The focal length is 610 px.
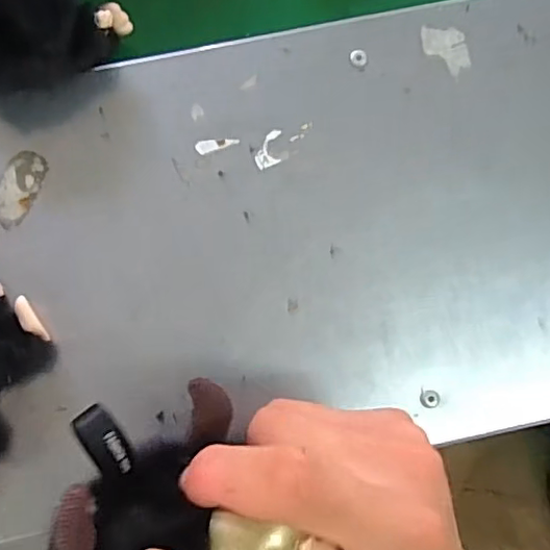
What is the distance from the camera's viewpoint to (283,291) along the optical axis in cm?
32.4

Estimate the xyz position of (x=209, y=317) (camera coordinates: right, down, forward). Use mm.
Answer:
(-35, 22, 316)

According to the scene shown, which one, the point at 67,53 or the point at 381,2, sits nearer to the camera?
the point at 67,53

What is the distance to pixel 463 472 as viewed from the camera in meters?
0.838

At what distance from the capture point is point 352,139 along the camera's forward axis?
345 millimetres

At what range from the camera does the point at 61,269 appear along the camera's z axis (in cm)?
31.1

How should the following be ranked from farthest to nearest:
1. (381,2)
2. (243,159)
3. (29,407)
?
1. (381,2)
2. (243,159)
3. (29,407)

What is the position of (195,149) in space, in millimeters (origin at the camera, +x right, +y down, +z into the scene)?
(-45, -69, 332)

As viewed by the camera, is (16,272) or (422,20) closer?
(16,272)

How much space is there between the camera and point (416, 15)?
36.0 cm

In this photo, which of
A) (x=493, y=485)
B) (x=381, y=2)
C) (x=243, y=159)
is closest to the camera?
(x=243, y=159)

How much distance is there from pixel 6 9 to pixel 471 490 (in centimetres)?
77.7

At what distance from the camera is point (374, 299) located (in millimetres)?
330

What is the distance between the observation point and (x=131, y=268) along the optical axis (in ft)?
1.037

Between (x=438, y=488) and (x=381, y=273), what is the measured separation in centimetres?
14.5

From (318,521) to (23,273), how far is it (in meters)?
0.210

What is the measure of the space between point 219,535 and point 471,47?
0.995 ft

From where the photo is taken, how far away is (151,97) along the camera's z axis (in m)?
0.334

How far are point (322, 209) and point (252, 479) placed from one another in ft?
0.629

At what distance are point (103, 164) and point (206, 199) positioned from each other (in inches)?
2.36

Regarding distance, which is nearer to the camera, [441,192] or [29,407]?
[29,407]

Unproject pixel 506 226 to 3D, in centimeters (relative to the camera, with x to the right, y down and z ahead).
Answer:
(12.4, -2.6, 34.7)

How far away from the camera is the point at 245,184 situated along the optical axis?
1.092 ft
